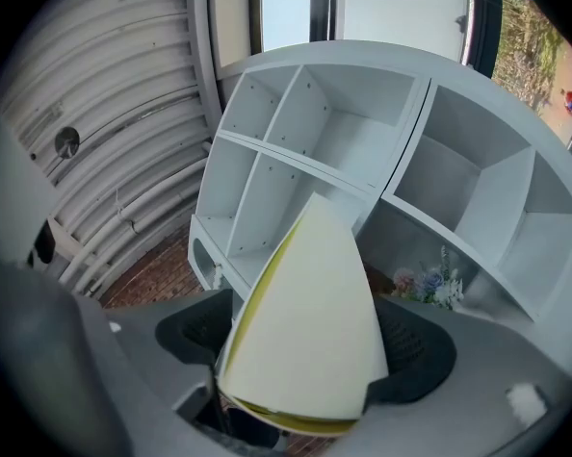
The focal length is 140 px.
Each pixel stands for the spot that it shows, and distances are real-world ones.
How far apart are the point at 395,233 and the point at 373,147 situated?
48.0 cm

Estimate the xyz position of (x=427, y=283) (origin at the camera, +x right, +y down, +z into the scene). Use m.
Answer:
(0.305, 0.125, 0.225)

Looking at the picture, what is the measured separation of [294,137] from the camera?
0.401 meters

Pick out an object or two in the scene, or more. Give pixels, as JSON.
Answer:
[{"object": "panel", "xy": [309, 323]}]

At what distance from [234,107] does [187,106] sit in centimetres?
102.1

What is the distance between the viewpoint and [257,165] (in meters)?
0.376

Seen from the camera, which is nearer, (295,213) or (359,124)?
(359,124)

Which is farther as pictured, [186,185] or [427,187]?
[186,185]

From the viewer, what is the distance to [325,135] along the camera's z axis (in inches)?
18.62

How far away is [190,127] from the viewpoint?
3.468 feet

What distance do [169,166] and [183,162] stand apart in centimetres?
14.9

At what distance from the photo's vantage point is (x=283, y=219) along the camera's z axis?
0.628 meters

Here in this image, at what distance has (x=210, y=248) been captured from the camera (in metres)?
0.543

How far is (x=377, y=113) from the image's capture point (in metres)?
0.316

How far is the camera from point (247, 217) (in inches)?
18.40

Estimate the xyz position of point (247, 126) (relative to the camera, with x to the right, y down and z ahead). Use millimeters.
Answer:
(-176, -440, 541)

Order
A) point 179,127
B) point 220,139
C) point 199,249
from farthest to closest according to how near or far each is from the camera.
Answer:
point 179,127, point 199,249, point 220,139

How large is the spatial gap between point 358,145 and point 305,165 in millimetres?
279
